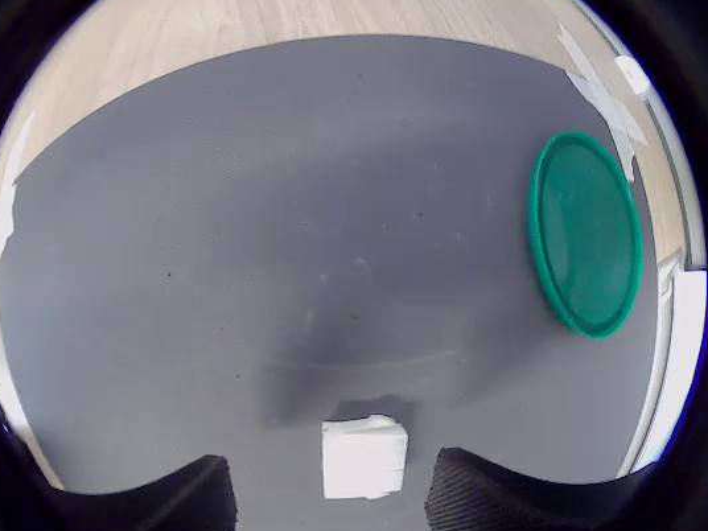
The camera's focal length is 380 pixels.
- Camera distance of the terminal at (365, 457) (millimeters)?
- ~93 mm.
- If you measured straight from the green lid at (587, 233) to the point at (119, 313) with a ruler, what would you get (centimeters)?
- ~17.3 cm.
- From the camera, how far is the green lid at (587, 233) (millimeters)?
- ~117 mm.
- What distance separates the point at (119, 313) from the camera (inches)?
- ~3.8 in.
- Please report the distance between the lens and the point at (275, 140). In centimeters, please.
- ~10.4 cm.
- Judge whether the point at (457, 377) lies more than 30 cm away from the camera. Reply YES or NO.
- NO.
